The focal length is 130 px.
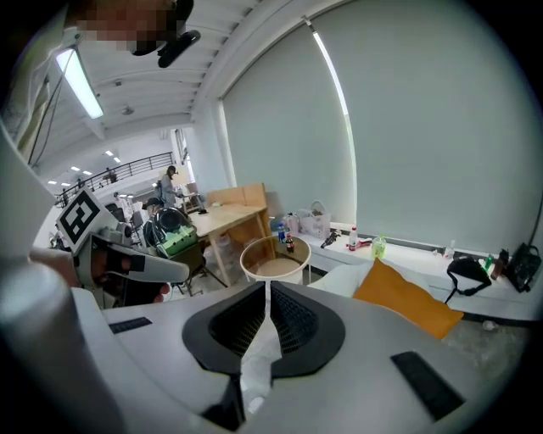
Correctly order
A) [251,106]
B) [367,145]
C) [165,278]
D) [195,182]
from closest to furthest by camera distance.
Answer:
1. [165,278]
2. [367,145]
3. [251,106]
4. [195,182]

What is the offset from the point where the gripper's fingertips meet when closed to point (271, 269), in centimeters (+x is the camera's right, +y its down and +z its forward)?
(2.7, 44.3, 110.3)

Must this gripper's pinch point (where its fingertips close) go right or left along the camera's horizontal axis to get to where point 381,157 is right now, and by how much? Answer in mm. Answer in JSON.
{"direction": "right", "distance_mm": 777}

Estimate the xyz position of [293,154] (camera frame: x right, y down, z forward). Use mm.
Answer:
(237, -663, 1213)

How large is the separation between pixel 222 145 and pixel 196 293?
2.124 metres

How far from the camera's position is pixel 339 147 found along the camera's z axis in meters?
0.898

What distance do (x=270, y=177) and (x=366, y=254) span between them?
129.5 cm

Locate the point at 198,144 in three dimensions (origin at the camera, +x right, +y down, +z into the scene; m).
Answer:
(-1.555, -1.632, 2.337)

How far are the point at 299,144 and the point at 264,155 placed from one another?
500 mm

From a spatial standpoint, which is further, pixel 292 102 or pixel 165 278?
pixel 292 102

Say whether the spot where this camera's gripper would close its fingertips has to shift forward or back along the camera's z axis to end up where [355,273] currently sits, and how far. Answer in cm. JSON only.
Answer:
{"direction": "forward", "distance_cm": 55.8}

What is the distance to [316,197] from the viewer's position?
1237 millimetres

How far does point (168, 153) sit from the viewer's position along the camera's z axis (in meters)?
4.984

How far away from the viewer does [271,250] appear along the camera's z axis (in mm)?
1431

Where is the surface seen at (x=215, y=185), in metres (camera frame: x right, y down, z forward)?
(-1.049, -0.670, 2.342)

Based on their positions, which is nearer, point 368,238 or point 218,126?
point 368,238

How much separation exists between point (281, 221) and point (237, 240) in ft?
3.744

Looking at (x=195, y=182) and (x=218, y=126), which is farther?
(x=195, y=182)

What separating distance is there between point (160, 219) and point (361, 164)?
158.3 cm

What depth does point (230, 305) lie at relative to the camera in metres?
0.068

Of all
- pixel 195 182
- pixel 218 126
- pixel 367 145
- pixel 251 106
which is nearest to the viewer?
pixel 367 145

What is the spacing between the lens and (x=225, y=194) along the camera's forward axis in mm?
2071

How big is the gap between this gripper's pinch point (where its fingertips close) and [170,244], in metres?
1.027

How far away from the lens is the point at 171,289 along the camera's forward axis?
4.169 ft

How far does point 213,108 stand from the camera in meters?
1.591

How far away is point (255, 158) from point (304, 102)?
0.879m

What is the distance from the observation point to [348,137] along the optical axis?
0.820 m
